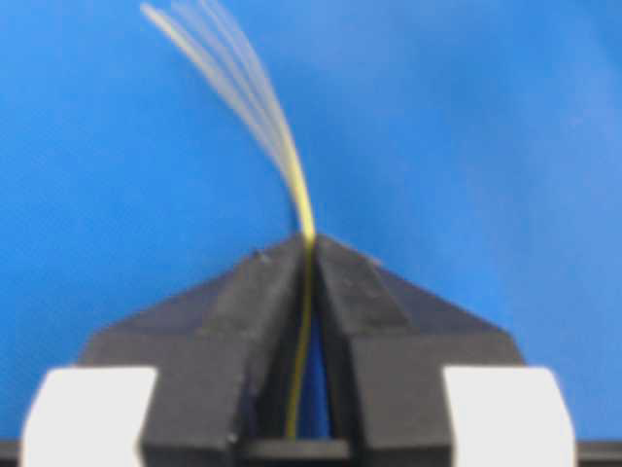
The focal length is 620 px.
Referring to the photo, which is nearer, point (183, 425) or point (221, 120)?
point (183, 425)

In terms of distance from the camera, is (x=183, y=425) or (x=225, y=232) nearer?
(x=183, y=425)

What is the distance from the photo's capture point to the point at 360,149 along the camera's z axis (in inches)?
5.80

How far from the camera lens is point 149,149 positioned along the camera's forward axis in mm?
140

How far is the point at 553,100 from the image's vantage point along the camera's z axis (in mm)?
158

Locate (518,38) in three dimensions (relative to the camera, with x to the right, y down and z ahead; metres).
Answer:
(0.057, -0.050, 0.161)

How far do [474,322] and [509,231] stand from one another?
7.0 centimetres

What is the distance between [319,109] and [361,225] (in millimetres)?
30

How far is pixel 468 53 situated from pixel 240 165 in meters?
0.066

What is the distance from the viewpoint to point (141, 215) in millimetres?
136

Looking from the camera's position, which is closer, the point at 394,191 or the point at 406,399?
the point at 406,399

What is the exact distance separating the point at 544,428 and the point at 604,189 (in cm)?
10.7

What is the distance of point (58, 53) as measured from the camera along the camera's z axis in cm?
14.2

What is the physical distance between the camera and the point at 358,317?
0.290 ft

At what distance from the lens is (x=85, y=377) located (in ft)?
0.226

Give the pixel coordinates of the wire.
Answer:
[305, 292]

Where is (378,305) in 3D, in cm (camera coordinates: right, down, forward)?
(1.2, 1.1, 9.4)

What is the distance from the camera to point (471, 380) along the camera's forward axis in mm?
69
